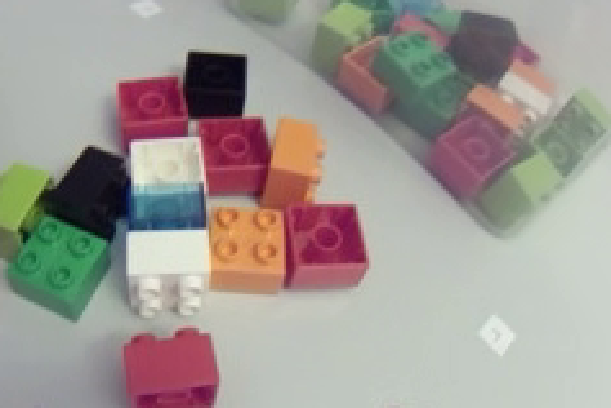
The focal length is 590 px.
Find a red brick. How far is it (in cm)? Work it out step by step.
Pixel: (171, 373)
Endpoints: (125, 378), (218, 367)
Span in the image = sqrt((218 - 125)^2 + (378 - 367)^2) = 94 px
Physical span: about 3.2 cm
Depth = focal length * physical span / span in the image = 590 * 3.2 / 94 = 20.1 cm
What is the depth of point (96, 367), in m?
0.231
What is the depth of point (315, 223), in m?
0.257
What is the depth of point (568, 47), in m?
0.178
